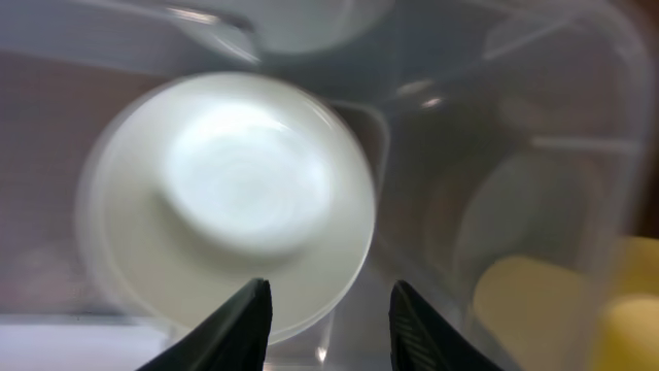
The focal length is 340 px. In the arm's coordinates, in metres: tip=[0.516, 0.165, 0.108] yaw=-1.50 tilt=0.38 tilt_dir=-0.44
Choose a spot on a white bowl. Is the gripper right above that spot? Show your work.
White bowl: at (228, 195)
Where the gripper would land: (293, 227)
Error right in the image ~ -0.037 m
Error up in the image ~ 0.020 m
Image right, in the arm's axes = (cos(yaw), sin(yaw)) = (cos(-1.50), sin(-1.50)) = (0.071, -0.997)
Image up, in the arm's axes = (-sin(yaw), cos(yaw)) = (0.997, 0.071)
Move = error right * image right + error up * image up = -0.037 * (0.071, -0.997) + 0.020 * (0.997, 0.071) = (0.017, 0.038) m
Goal = tip + move = (0.516, 0.165) + (0.017, 0.038) = (0.533, 0.203) m
Length of the move = sqrt(0.017**2 + 0.038**2) = 0.042 m
Lined up (within 0.02 m)? 0.042 >= 0.02, so no
